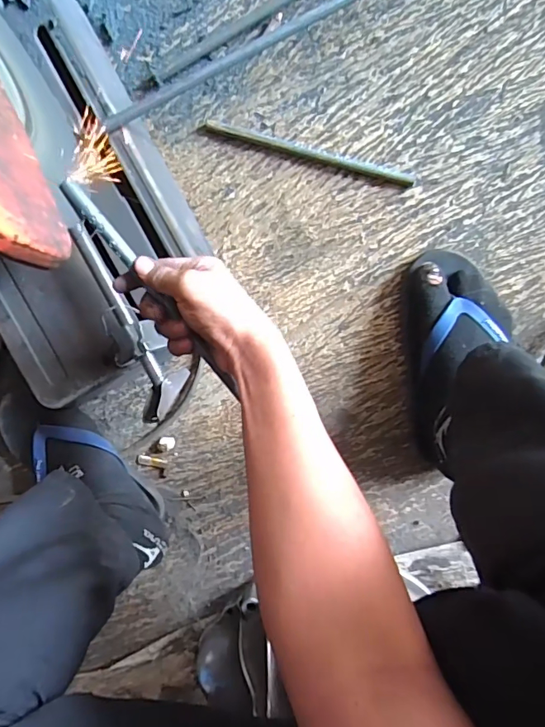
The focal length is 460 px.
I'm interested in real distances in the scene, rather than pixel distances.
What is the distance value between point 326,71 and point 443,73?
0.428 feet

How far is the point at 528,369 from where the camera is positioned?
0.33 metres

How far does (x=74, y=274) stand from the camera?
0.52m

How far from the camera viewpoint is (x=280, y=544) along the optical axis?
0.892ft

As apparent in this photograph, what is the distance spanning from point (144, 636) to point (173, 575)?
0.352 feet

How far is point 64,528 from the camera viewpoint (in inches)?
17.71

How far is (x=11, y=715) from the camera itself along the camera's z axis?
0.29 metres

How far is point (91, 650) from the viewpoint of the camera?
657 mm

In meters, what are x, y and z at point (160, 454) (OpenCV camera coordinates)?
(-0.147, 0.120, 0.608)

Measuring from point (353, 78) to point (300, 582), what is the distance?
1.726 feet

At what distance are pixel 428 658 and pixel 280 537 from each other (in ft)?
0.31

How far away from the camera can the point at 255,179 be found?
21.73 inches

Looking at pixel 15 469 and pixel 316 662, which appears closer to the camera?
pixel 316 662

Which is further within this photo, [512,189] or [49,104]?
[512,189]

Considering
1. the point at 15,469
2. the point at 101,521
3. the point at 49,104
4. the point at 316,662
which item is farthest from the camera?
the point at 15,469

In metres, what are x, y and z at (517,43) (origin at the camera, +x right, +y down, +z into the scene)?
(0.265, -0.347, 0.501)

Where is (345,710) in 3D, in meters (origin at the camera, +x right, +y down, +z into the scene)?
(0.034, 0.162, 0.216)

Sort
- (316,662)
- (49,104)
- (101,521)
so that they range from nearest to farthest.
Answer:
(316,662) → (49,104) → (101,521)

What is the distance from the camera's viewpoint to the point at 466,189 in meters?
0.53

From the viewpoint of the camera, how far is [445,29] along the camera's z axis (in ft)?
1.67

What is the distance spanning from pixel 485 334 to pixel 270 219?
0.913 ft

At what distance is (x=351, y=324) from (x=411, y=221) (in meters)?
0.14
